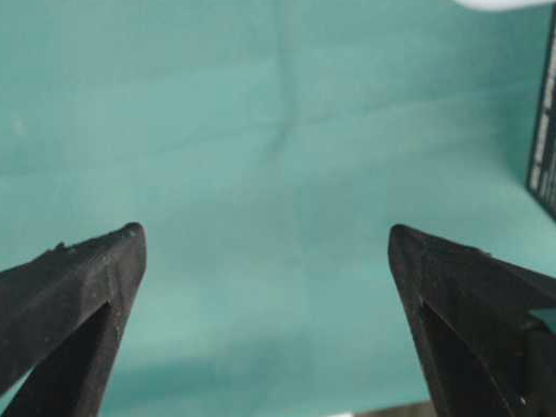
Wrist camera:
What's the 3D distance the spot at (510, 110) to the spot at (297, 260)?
0.151 m.

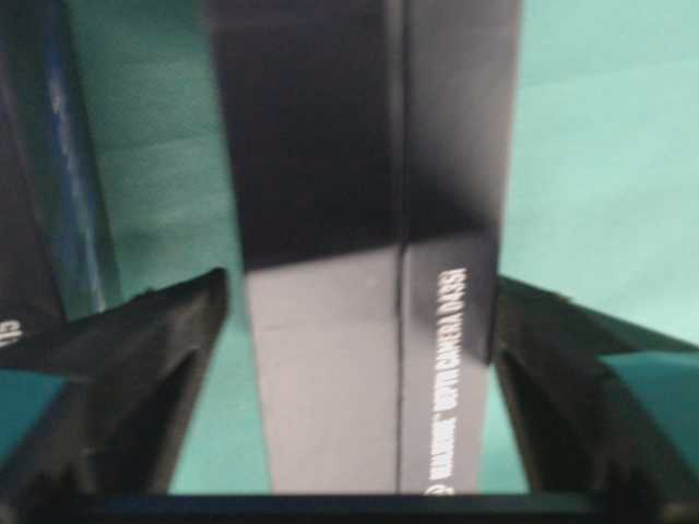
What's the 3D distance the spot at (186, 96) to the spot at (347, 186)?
0.099 m.

